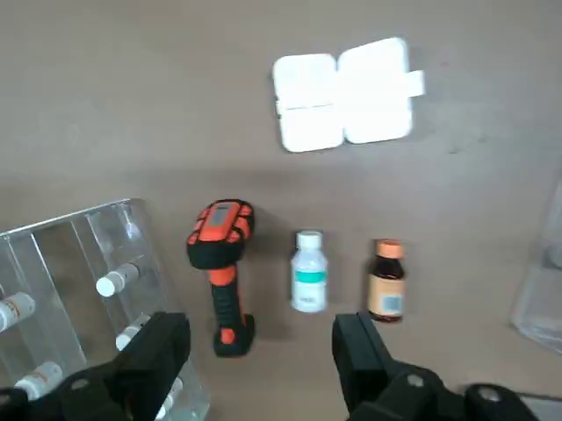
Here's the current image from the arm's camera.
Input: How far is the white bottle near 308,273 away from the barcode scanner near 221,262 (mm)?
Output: 110 mm
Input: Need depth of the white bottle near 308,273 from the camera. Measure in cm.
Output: 42.2 cm
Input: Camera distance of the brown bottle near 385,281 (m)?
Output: 0.413 m
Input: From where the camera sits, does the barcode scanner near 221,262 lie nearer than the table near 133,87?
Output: yes
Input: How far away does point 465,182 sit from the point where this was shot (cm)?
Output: 41.6 cm
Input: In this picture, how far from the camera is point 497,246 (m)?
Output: 0.424 m
